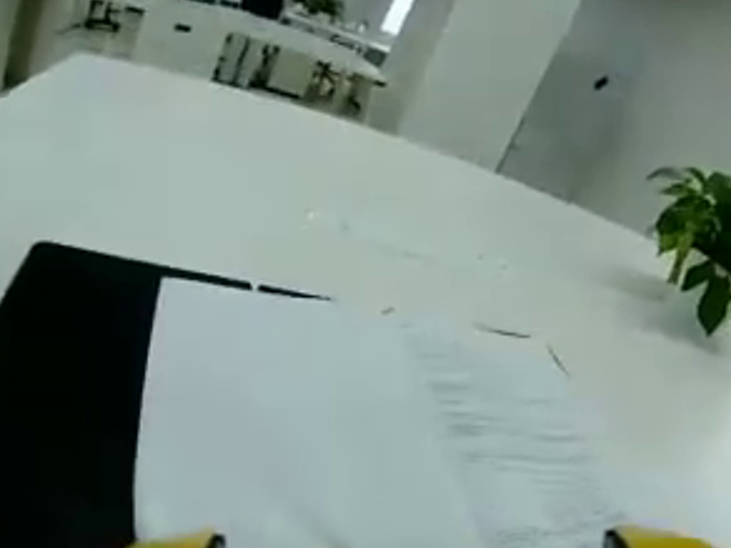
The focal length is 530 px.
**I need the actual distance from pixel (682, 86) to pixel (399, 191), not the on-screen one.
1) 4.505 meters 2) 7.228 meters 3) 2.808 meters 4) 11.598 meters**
3

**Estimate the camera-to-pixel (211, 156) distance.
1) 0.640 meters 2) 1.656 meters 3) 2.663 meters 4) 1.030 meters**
1

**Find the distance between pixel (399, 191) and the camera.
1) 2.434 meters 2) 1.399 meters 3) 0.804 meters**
3

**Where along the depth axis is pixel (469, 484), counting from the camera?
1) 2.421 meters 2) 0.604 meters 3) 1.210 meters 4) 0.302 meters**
4

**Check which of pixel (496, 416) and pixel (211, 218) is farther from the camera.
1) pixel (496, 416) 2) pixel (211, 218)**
2

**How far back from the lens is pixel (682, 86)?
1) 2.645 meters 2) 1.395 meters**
1

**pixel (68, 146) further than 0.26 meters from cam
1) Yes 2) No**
1

